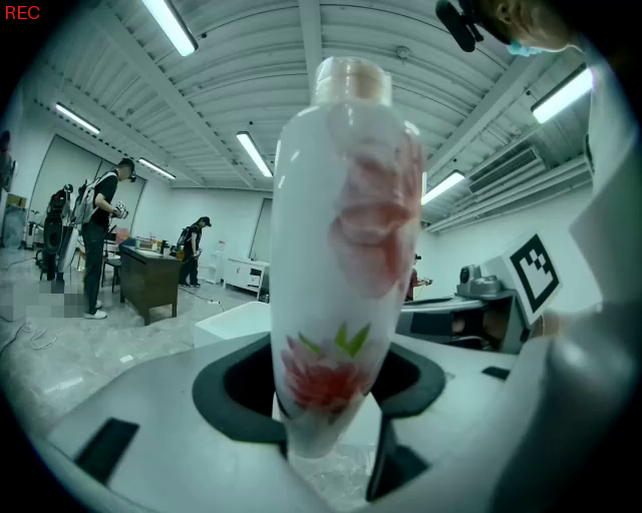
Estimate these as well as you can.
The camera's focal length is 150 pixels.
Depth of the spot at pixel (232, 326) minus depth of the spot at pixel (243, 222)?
-3.03 meters

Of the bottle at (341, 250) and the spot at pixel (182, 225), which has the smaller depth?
The bottle at (341, 250)

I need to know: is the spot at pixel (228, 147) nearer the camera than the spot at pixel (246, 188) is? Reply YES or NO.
YES

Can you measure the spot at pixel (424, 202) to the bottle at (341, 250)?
3.51 meters

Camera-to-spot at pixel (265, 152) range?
2.56 meters

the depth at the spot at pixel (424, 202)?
2.64 meters

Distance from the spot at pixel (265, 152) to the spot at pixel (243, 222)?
2.14 meters

